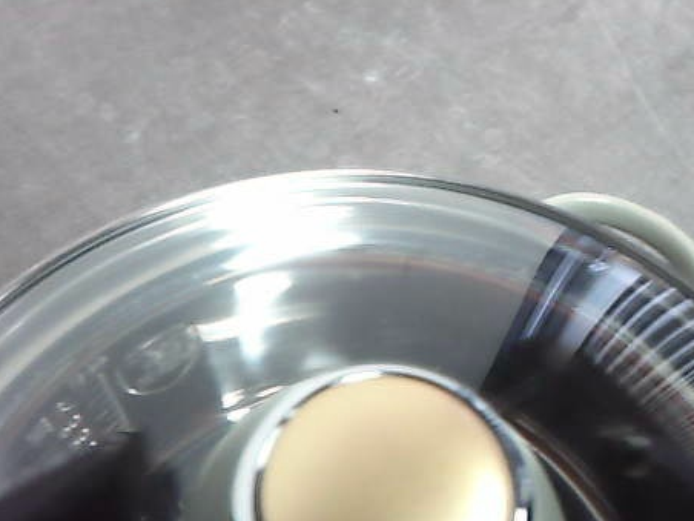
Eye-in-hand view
Operator: Which is the more distant of pixel <593, 189> and pixel <320, 463>? Tell me briefly.
Robot: Pixel <593, 189> is the farther one.
Operator: Compute the depth of pixel <650, 397> in camera coordinates. (Unit: cm) Round it. Tell me briefly.
Robot: Approximately 20 cm.
Operator: Is pixel <416, 152> less than 20 cm out from the lens? Reply YES or NO.
Robot: NO
Operator: Find out if pixel <625, 9> is farther than 110 cm from the camera
Reply YES or NO.
Robot: NO
Operator: What's the camera's distance to pixel <232, 109>? (Unit: cm) Round it. Tell me briefly.
Robot: It's about 45 cm away.
Operator: Give me the range from the camera to pixel <143, 146>. (Unit: cm) Round it. Tell me briefly.
Robot: Roughly 43 cm from the viewpoint.
Operator: Measure how far pixel <320, 463> and pixel <625, 9> are from each other. (Unit: cm) Round it. Tell me briefly.
Robot: They're about 51 cm apart.
